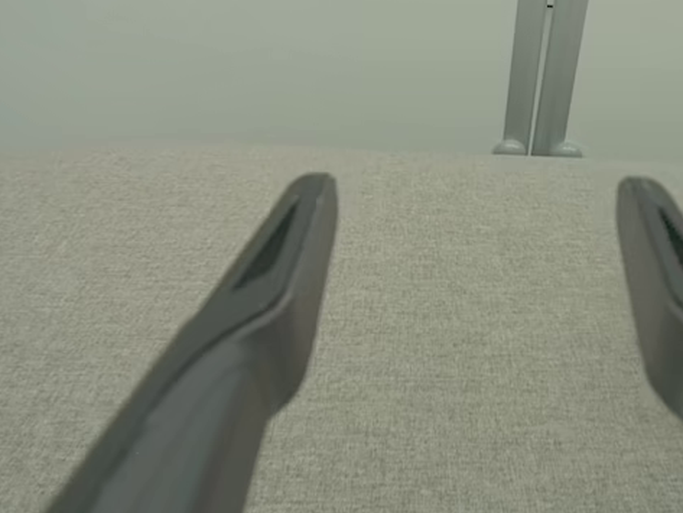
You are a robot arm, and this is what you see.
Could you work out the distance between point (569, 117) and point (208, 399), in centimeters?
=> 78.5 centimeters
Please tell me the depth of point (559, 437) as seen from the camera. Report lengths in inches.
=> 10.8 inches
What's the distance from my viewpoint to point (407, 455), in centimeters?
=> 27.1 centimeters
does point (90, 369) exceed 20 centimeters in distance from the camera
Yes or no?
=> Yes
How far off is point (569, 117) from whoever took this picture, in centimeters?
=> 78.6 centimeters
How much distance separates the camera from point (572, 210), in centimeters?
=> 41.4 centimeters
